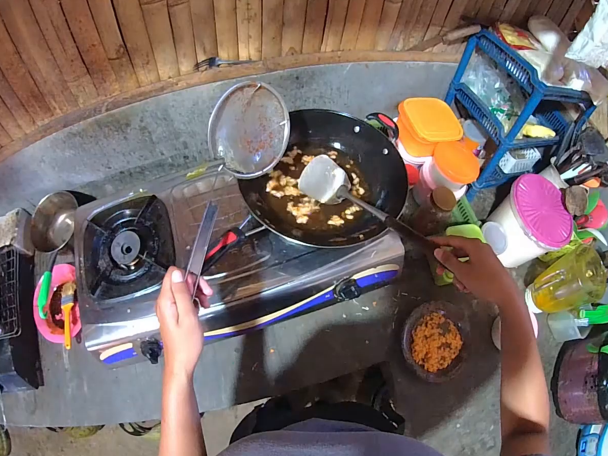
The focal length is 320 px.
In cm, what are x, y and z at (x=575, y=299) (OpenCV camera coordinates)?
(67.0, 16.4, 54.3)

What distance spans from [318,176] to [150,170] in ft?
1.590

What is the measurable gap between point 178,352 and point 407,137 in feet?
2.364

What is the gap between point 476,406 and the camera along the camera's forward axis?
0.592 metres

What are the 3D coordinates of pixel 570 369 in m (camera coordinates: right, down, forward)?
(0.717, 0.366, 0.545)

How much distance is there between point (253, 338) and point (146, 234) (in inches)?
12.79

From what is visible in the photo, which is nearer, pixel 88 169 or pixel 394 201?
pixel 394 201

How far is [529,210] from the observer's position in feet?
2.034

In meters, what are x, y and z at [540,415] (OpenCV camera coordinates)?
(0.308, 0.237, 0.263)

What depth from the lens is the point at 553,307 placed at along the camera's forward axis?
65.0 centimetres

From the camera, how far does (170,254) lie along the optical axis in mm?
584

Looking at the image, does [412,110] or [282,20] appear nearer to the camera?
[282,20]

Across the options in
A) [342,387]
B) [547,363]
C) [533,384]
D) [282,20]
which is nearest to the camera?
[533,384]

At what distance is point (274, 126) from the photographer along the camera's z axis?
0.505 metres

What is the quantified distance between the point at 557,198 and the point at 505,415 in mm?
628

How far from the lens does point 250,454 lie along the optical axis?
219 millimetres

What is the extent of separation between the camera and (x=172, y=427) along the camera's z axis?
11.82 inches

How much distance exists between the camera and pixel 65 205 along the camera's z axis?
814 mm

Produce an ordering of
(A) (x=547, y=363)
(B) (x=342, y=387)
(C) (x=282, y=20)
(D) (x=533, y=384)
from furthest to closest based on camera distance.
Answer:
(B) (x=342, y=387) → (A) (x=547, y=363) → (C) (x=282, y=20) → (D) (x=533, y=384)

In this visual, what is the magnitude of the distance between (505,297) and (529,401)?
0.146 metres

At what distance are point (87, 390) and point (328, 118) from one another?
86.4 cm

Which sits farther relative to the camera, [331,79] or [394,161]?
[331,79]

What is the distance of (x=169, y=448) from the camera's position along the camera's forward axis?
0.950 feet
